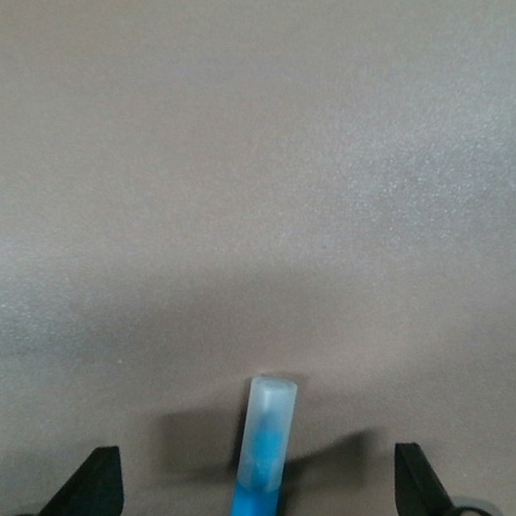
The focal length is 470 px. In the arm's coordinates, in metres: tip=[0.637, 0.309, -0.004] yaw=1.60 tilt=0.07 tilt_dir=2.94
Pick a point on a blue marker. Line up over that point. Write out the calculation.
Blue marker: pixel (271, 395)
Spot straight below the gripper: (259, 452)
Gap right in the picture ≈ 0.005 m
Gap up in the picture ≈ 0.022 m
Picture right, in the arm's axes = (cos(yaw), sin(yaw)) = (cos(1.60), sin(1.60)) = (-0.029, 1.000)
Picture up, in the arm's axes = (-sin(yaw), cos(yaw)) = (-1.000, -0.029)
Move = gap right * picture right + gap up * picture up = 0.005 * (-0.029, 1.000) + 0.022 * (-1.000, -0.029) = (-0.022, 0.004) m
New position = tip + move = (0.637, 0.309) + (-0.022, 0.004) = (0.615, 0.313) m
Length of the move = sqrt((-0.022)^2 + 0.004^2) = 0.022 m
Lined up to begin with (within 0.02 m)? 0.022 >= 0.02, so no
